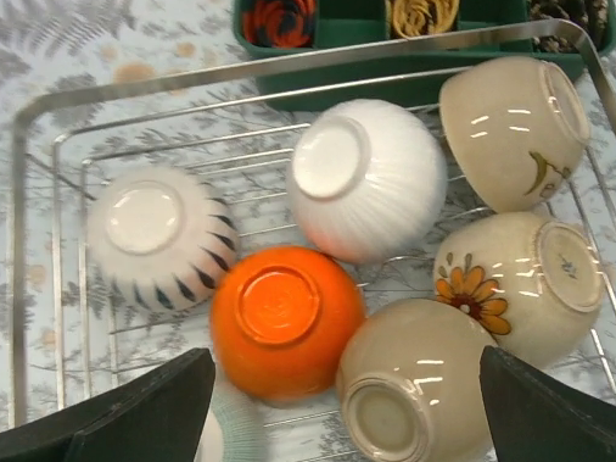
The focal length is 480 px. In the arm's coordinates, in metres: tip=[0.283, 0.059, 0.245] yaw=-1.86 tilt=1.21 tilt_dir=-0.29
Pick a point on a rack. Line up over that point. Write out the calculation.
Rack: at (101, 343)
Spot straight below the gripper: (348, 405)
Error right in the image ≈ -0.197 m
Error up in the image ≈ 0.059 m
Image right, in the arm's axes = (cos(yaw), sin(yaw)) = (cos(-1.86), sin(-1.86)) = (-0.285, -0.958)
Image up, in the arm's axes = (-sin(yaw), cos(yaw)) = (0.958, -0.285)
Move = error right × image right + error up × image up = -0.197 × (-0.285, -0.958) + 0.059 × (0.958, -0.285) = (0.113, 0.172) m
New position = tip + move = (0.283, 0.059) + (0.113, 0.172) = (0.396, 0.231) m
Distance to move = √(0.113² + 0.172²) = 0.206 m
Already lined up (within 0.02 m)? 0.206 ≥ 0.02, so no
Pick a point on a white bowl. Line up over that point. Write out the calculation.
White bowl: at (367, 176)
Spot straight below the gripper: (348, 405)
Error right in the image ≈ 0.012 m
Error up in the image ≈ 0.135 m
Image right, in the arm's axes = (cos(yaw), sin(yaw)) = (cos(-1.86), sin(-1.86)) = (-0.285, -0.958)
Image up, in the arm's axes = (-sin(yaw), cos(yaw)) = (0.958, -0.285)
Move = error right × image right + error up × image up = 0.012 × (-0.285, -0.958) + 0.135 × (0.958, -0.285) = (0.126, -0.050) m
New position = tip + move = (0.283, 0.059) + (0.126, -0.050) = (0.409, 0.009) m
Distance to move = √(0.126² + (-0.050)²) = 0.136 m
Already lined up (within 0.02 m)? 0.136 ≥ 0.02, so no
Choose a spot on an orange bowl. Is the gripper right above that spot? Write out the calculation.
Orange bowl: at (289, 310)
Spot straight below the gripper: (348, 405)
Error right in the image ≈ -0.037 m
Error up in the image ≈ 0.062 m
Image right, in the arm's axes = (cos(yaw), sin(yaw)) = (cos(-1.86), sin(-1.86)) = (-0.285, -0.958)
Image up, in the arm's axes = (-sin(yaw), cos(yaw)) = (0.958, -0.285)
Move = error right × image right + error up × image up = -0.037 × (-0.285, -0.958) + 0.062 × (0.958, -0.285) = (0.070, 0.018) m
New position = tip + move = (0.283, 0.059) + (0.070, 0.018) = (0.353, 0.077) m
Distance to move = √(0.070² + 0.018²) = 0.072 m
Lined up (within 0.02 m)? 0.072 ≥ 0.02, so no
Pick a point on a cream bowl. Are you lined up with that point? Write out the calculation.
Cream bowl: at (521, 272)
Spot straight below the gripper: (348, 405)
Error right in the image ≈ 0.102 m
Error up in the image ≈ 0.074 m
Image right, in the arm's axes = (cos(yaw), sin(yaw)) = (cos(-1.86), sin(-1.86)) = (-0.285, -0.958)
Image up, in the arm's axes = (-sin(yaw), cos(yaw)) = (0.958, -0.285)
Move = error right × image right + error up × image up = 0.102 × (-0.285, -0.958) + 0.074 × (0.958, -0.285) = (0.042, -0.119) m
New position = tip + move = (0.283, 0.059) + (0.042, -0.119) = (0.325, -0.060) m
Distance to move = √(0.042² + (-0.119)²) = 0.126 m
Lined up (within 0.02 m)? 0.126 ≥ 0.02, so no
